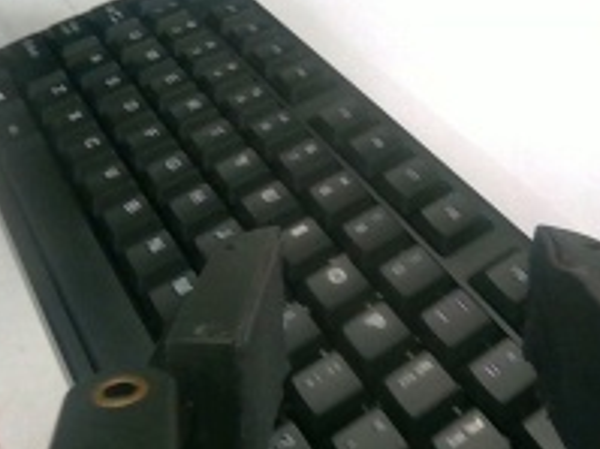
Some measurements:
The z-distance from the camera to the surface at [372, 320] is 172 millimeters.
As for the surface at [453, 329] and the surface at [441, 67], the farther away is the surface at [441, 67].
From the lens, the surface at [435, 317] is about 170 millimeters away.
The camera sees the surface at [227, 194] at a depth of 213 millimeters.
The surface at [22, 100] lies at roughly 260 millimeters from the camera.
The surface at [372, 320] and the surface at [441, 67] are 142 millimeters apart.
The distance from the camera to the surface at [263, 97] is 238 millimeters.
